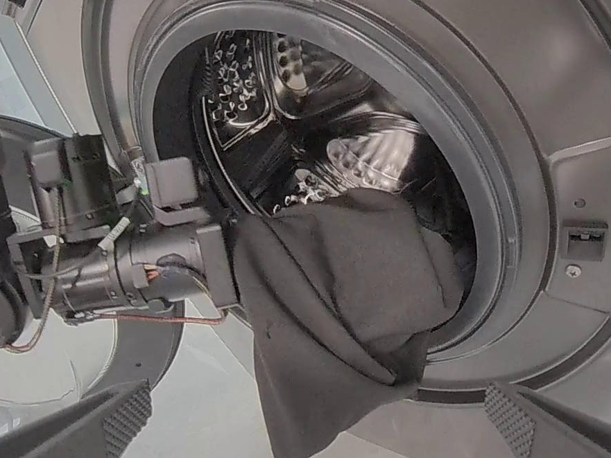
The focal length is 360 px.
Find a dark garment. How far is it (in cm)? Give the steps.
Location: (343, 284)
Edge pixels: (326, 201), (376, 407)
Size in pixels = sqrt((376 - 326)**2 + (407 - 201)**2) = 212 px
Real size ~ 12.7 cm
Distance from the camera = focal length * real size / size in pixels = 360 * 12.7 / 212 = 21.6 cm
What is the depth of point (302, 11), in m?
0.15
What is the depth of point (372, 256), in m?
0.20
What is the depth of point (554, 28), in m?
0.10
